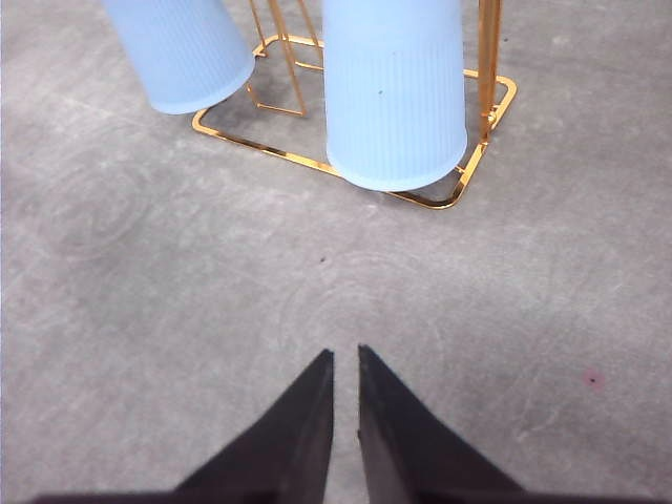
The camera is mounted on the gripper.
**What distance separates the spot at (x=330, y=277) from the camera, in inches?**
11.3

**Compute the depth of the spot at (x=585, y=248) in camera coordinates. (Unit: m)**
0.269

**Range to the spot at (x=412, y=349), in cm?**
25.4

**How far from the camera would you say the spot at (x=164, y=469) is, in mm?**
242

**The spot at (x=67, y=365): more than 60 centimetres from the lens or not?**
Nope.

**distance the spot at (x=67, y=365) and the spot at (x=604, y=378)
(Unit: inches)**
11.6

